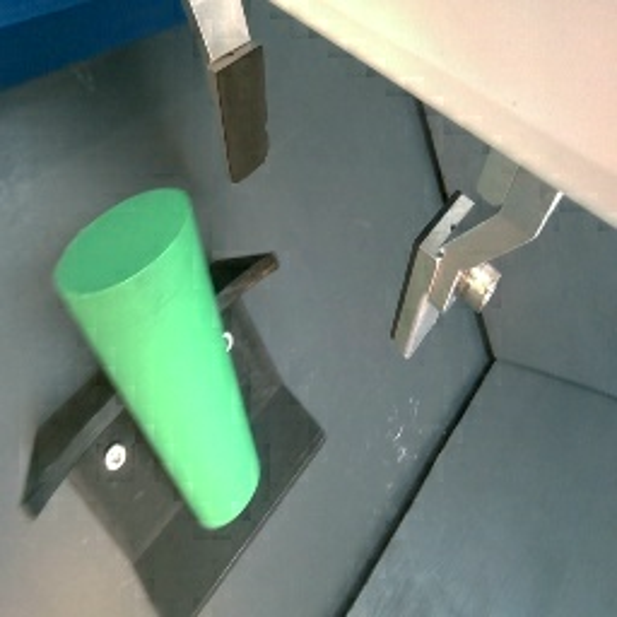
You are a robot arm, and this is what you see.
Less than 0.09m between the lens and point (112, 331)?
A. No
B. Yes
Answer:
A. No
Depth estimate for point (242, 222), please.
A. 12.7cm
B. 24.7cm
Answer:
B. 24.7cm
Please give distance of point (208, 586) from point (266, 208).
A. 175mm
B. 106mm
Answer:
A. 175mm
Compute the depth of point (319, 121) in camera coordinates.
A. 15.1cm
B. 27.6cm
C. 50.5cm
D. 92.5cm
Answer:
B. 27.6cm
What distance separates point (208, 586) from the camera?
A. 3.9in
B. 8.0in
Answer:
B. 8.0in
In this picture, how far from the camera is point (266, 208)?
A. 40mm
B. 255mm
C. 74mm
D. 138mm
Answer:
B. 255mm
